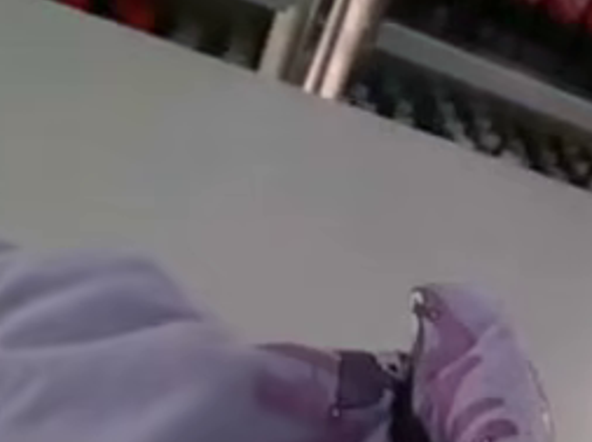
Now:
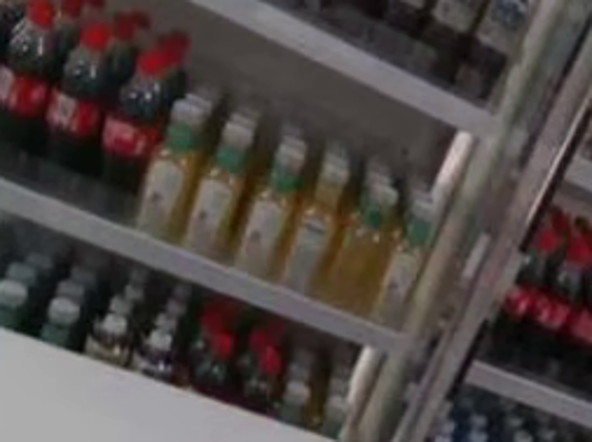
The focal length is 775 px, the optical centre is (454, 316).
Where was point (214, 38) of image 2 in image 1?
out of view
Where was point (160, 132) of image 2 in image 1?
out of view
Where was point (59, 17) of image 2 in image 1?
out of view
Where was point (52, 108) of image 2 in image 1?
out of view
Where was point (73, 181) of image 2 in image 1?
out of view
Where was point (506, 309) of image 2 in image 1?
out of view
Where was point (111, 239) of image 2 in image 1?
out of view
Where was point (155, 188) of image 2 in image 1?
out of view
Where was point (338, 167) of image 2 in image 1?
out of view
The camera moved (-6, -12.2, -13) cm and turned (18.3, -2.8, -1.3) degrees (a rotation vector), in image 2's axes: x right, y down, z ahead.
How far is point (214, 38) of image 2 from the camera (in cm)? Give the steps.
In image 1: out of view, so can't triangulate
Estimated depth ≈ 131.7 cm
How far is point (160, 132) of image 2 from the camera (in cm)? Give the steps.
In image 1: out of view, so can't triangulate
Estimated depth ≈ 107.6 cm
